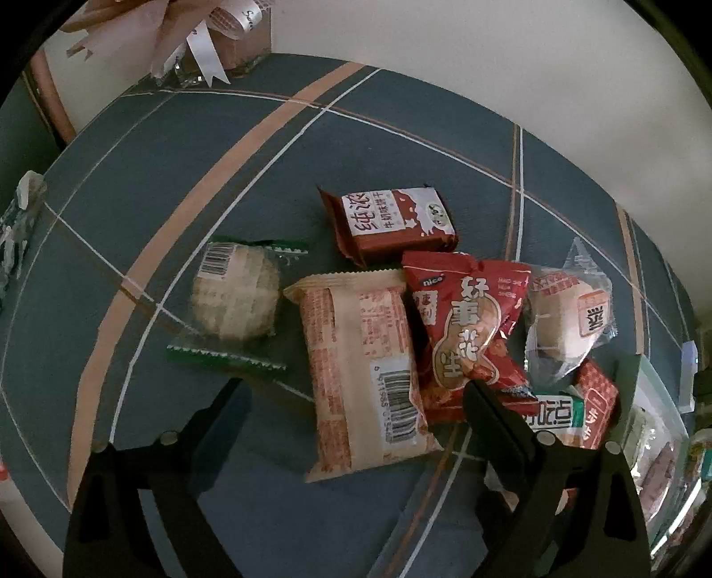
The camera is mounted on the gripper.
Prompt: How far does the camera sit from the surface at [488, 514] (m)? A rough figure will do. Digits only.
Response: 0.09

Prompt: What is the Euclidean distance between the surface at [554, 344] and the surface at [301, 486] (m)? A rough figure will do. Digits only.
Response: 0.16

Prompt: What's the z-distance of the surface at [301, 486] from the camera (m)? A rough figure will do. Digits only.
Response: 0.12

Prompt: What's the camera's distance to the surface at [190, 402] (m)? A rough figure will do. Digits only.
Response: 0.13

